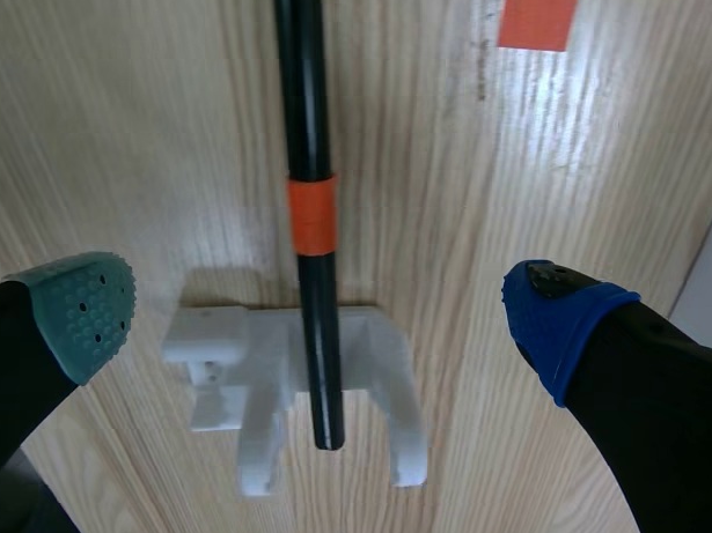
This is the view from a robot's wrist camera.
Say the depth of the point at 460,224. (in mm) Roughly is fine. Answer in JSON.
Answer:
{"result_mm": 154}
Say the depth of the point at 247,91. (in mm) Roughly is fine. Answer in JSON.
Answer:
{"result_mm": 127}
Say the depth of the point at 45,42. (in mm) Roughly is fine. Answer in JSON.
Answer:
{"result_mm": 117}
